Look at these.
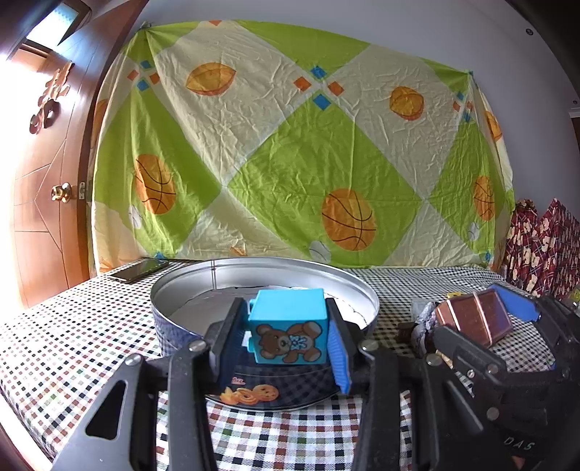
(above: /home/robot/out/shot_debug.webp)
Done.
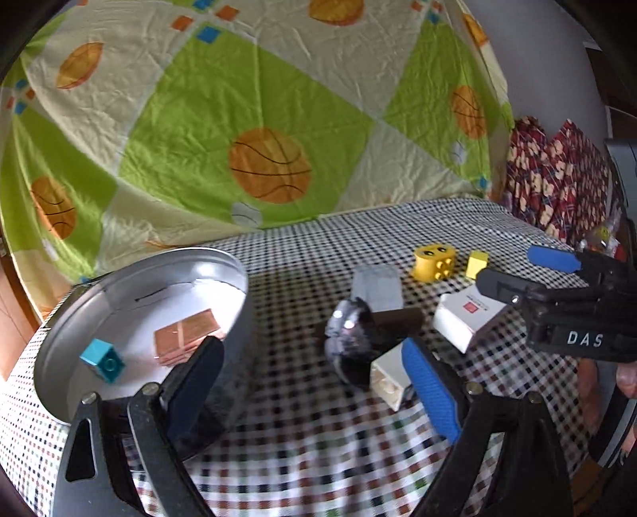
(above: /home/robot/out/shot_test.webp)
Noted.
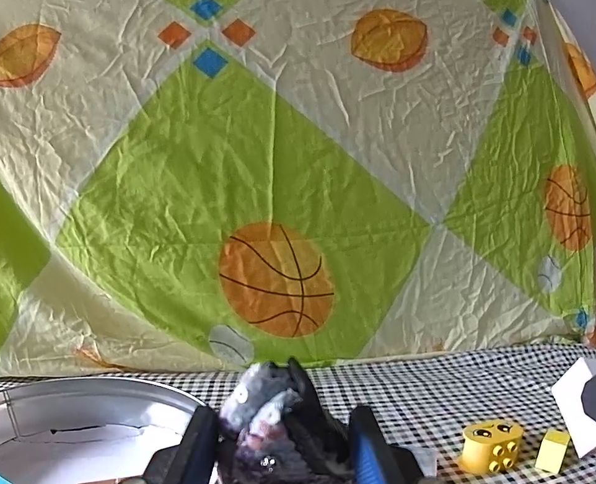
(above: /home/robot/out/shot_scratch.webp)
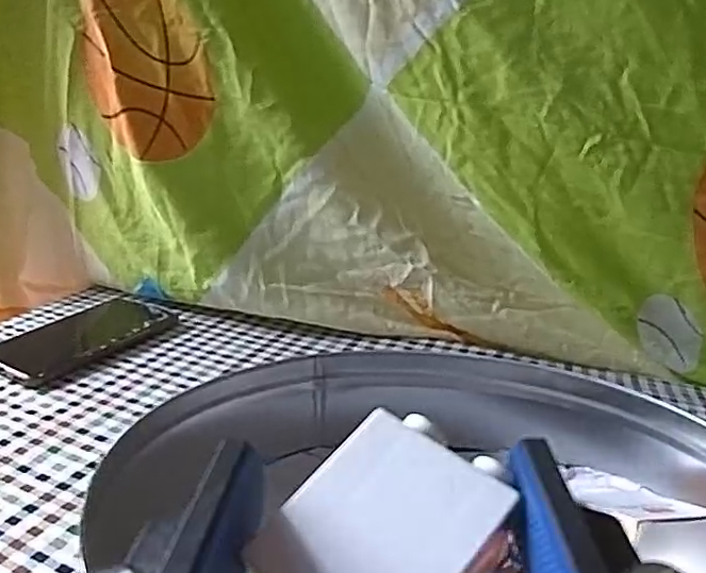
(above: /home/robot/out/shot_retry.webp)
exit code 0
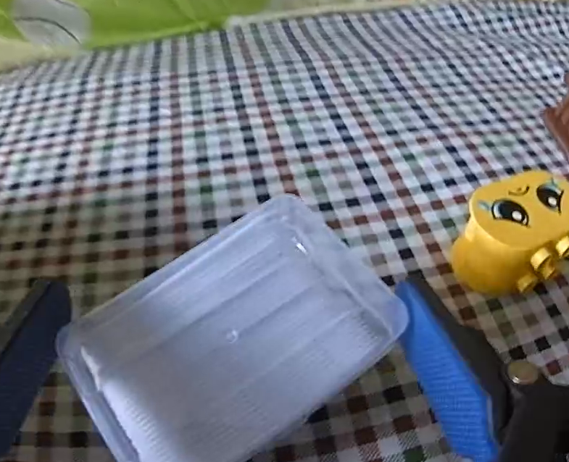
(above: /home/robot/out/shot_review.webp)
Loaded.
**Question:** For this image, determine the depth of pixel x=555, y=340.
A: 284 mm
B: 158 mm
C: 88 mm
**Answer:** B

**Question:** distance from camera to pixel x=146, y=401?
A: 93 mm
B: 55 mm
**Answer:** A

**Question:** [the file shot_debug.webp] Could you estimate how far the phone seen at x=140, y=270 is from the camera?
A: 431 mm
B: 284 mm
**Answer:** A

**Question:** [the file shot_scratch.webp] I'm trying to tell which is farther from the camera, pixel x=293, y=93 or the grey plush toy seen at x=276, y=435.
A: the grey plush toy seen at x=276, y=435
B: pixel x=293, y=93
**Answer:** B

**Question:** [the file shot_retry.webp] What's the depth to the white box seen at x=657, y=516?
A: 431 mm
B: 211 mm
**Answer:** B

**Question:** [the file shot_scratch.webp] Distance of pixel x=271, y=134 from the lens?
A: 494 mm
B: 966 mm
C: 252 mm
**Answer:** A

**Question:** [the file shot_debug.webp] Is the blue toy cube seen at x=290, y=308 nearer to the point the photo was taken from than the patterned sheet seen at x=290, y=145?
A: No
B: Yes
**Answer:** B

